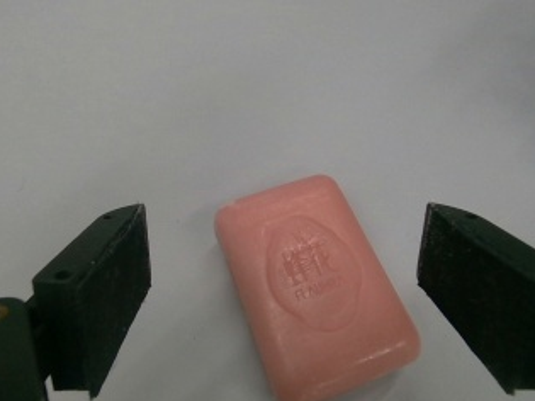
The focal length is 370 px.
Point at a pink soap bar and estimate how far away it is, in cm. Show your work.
Position in the image: (330, 321)
Edge pixels: (275, 187), (354, 385)
Apparent size = √((354 − 275)² + (385 − 187)²) = 213 px
Physical size ≈ 7.5 cm
Distance = focal length × physical size ÷ apparent size = 370 × 7.5 ÷ 213 = 13.0 cm
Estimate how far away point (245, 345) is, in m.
0.146
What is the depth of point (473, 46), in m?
0.221
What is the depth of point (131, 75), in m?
0.212
